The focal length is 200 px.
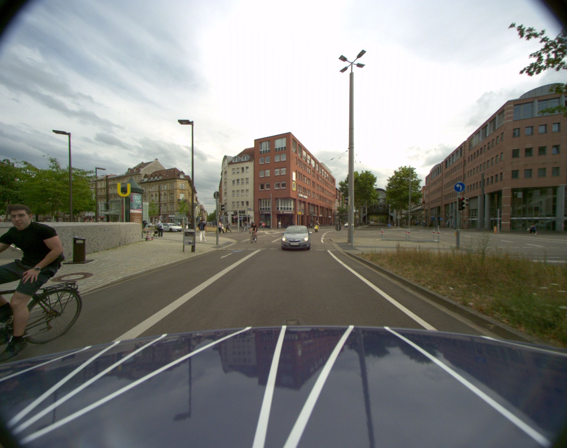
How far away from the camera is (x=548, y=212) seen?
98.8 ft

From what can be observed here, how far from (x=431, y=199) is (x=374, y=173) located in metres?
38.7

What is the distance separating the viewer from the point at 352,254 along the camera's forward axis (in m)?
8.93

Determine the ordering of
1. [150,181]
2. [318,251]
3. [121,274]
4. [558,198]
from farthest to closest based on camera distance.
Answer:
[150,181] > [558,198] > [318,251] > [121,274]

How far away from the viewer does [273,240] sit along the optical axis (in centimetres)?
1846

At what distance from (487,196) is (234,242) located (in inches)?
1801

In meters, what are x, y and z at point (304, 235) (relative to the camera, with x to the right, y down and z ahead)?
(1.18, 0.58, 12.03)

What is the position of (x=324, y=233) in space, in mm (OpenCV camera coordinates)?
(4949, 846, 24934)

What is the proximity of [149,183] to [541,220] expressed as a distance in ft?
311

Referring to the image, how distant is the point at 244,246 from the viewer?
49.0 ft

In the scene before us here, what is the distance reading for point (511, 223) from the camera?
33431mm

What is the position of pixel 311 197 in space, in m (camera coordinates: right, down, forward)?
(7.99, -8.69, 59.63)

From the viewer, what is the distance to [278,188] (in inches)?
1873

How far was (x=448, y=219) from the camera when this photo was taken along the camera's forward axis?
187 ft

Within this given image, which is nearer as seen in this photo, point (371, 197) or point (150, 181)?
point (371, 197)

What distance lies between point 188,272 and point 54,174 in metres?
20.7

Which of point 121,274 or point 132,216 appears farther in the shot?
point 132,216

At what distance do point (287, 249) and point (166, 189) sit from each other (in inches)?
2649

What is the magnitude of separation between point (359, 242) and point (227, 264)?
10439mm

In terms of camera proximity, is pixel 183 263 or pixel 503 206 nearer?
pixel 183 263

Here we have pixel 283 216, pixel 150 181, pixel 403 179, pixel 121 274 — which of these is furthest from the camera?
pixel 150 181

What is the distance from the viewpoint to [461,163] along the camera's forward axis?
48.2 m

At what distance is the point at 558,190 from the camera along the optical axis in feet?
94.3
